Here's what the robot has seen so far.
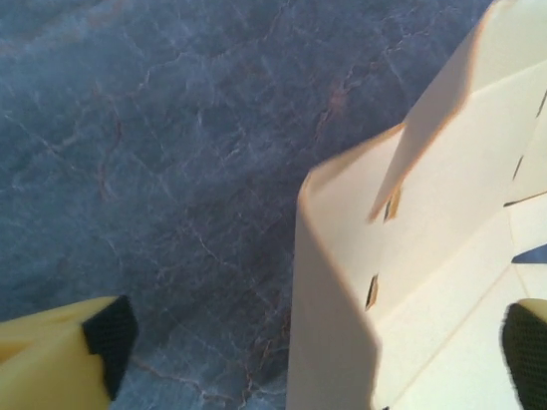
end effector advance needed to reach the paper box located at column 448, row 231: 9.5 centimeters
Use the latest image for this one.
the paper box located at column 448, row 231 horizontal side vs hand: right
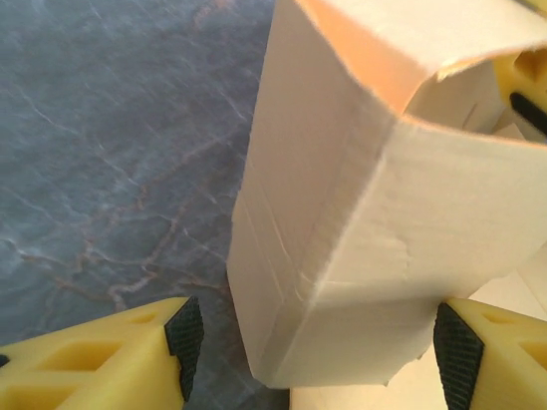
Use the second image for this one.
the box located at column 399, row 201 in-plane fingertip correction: right: 1.3 centimeters and up: 4.1 centimeters
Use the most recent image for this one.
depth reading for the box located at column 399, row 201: 6.2 centimeters
